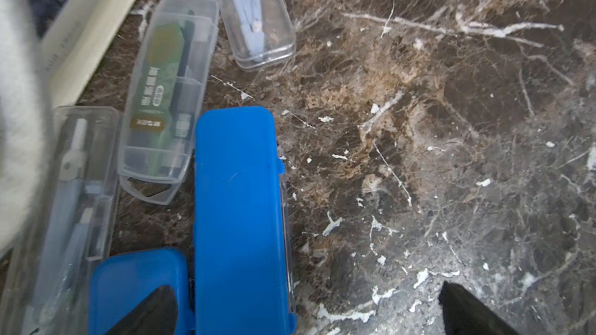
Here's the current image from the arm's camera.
the blue case seen at column 246, row 318 left/right of gripper = left
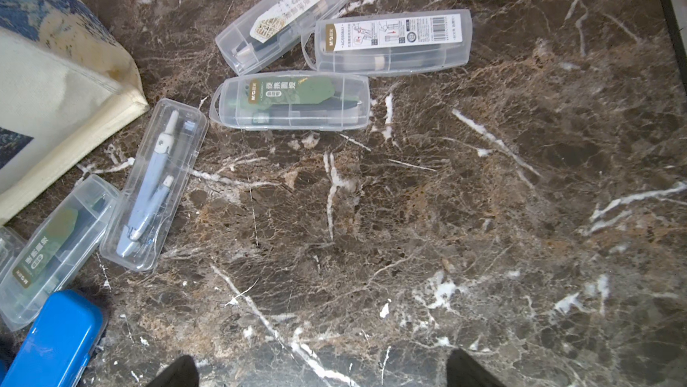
the blue case seen at column 54, row 354 left/right of gripper = left
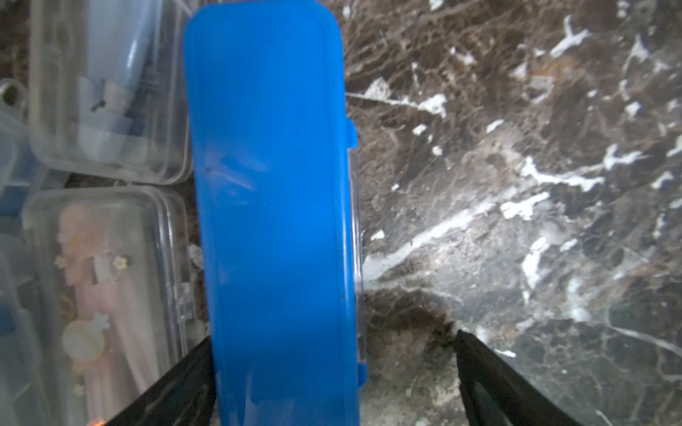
the blue case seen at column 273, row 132 left/right of gripper = left
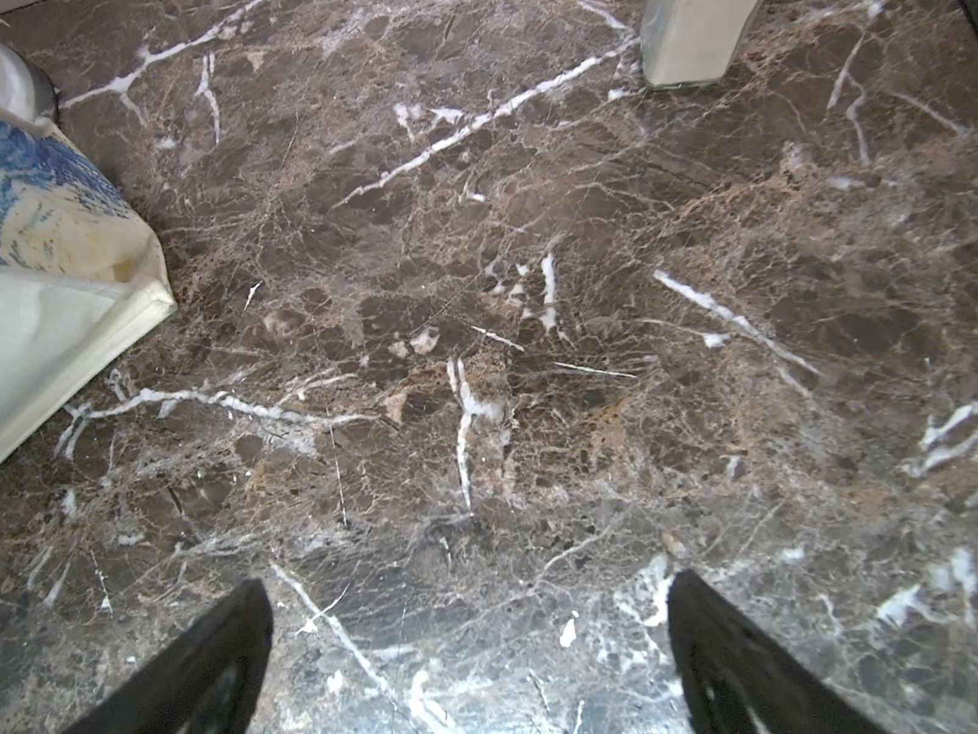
the marble left/right of gripper = right
